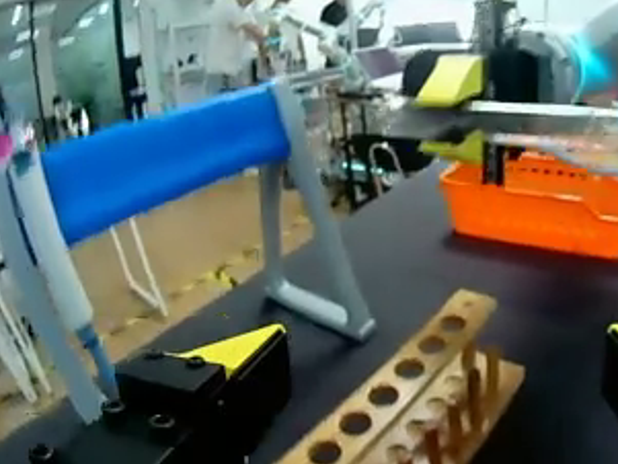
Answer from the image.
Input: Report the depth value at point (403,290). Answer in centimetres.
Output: ~53.7 cm
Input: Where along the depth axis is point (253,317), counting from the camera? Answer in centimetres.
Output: ~54.5 cm
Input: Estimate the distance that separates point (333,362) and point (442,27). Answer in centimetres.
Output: ~563.0 cm
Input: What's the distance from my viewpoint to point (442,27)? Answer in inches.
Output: ~198.8 in
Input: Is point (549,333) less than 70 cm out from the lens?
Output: yes
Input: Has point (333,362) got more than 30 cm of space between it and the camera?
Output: yes
